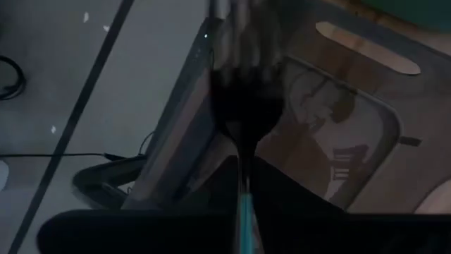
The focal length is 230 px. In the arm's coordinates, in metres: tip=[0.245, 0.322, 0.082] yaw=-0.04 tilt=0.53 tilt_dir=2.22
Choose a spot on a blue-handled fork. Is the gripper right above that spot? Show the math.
Blue-handled fork: pixel (243, 119)
Going straight down, the gripper lands at: (276, 157)
Offset right in the image ≈ 0.003 m
Offset up in the image ≈ 0.022 m
Image right, in the arm's axes = (cos(yaw), sin(yaw)) = (cos(-0.04), sin(-0.04)) = (0.999, -0.040)
Image up, in the arm's axes = (-sin(yaw), cos(yaw)) = (0.040, 0.999)
Move = offset right · image right + offset up · image up = 0.003 · (0.999, -0.040) + 0.022 · (0.040, 0.999) = (0.004, 0.022) m
Target = tip + move = (0.245, 0.322) + (0.004, 0.022) = (0.249, 0.344) m
Length of the move = √(0.004² + 0.022²) = 0.022 m
Lined up (within 0.02 m)? 0.022 ≥ 0.02, so no
